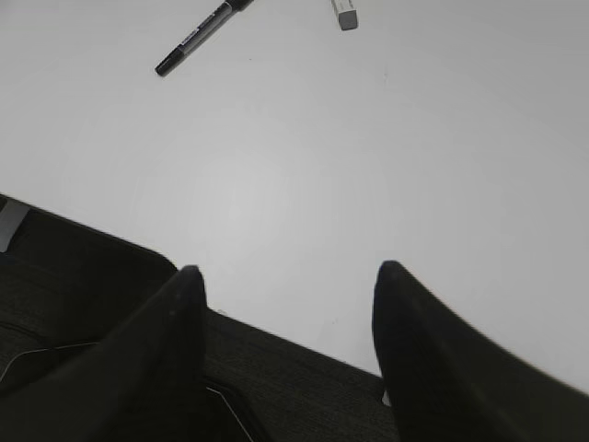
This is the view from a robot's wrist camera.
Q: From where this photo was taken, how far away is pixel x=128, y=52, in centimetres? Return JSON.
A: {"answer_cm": 39.7}
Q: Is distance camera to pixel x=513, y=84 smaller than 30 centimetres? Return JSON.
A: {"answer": false}
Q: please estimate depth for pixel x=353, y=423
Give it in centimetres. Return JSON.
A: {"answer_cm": 100.1}
